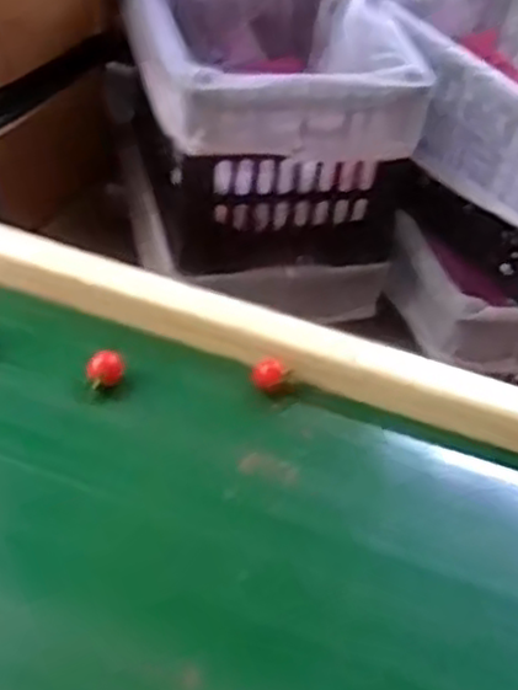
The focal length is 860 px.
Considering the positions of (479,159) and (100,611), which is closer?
(100,611)

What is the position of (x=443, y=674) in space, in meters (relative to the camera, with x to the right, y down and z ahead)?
(0.102, 0.183, 0.468)

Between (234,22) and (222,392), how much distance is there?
58.8cm

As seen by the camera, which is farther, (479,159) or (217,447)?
(479,159)

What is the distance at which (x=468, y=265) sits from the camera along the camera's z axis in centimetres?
97.9

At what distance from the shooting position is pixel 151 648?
465mm

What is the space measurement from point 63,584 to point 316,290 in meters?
0.520

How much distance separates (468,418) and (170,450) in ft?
0.686

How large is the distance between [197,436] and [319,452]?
0.083 m

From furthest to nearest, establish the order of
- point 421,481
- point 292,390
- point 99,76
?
point 99,76 → point 292,390 → point 421,481

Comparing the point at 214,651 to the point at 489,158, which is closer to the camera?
the point at 214,651

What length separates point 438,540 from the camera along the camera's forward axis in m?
0.524

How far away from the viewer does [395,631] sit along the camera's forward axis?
0.483 m

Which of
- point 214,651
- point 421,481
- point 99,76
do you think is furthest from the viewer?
point 99,76

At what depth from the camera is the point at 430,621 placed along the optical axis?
487 mm

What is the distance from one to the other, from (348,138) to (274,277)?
0.168 m

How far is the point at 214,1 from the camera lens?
1.024 meters

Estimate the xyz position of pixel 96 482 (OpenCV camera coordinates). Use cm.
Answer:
(-10.3, 8.8, 54.3)

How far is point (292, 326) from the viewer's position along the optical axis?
25.62 inches

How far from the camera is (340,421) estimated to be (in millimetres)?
598

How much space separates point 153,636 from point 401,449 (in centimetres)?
20.8

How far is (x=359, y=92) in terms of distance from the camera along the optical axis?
0.790 metres

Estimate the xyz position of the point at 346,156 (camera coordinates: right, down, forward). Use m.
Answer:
(0.085, -0.181, 0.839)
